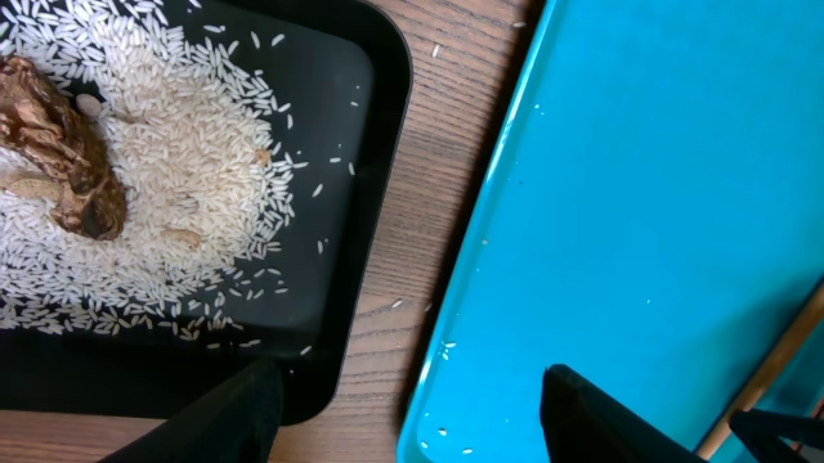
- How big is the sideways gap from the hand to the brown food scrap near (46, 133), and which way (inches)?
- left: 5.4 inches
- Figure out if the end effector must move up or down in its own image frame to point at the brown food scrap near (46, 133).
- up
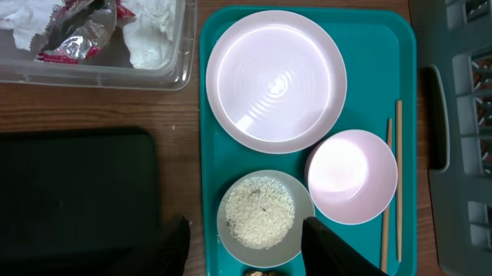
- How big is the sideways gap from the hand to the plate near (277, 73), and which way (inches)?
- right: 1.7 inches
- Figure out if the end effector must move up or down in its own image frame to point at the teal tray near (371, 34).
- up
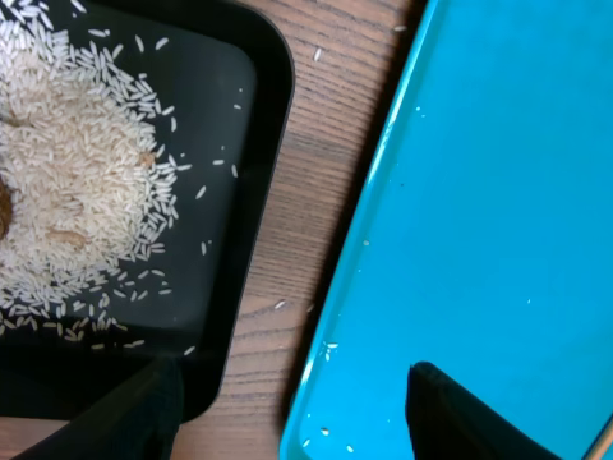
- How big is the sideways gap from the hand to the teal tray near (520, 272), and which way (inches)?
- right: 5.4 inches
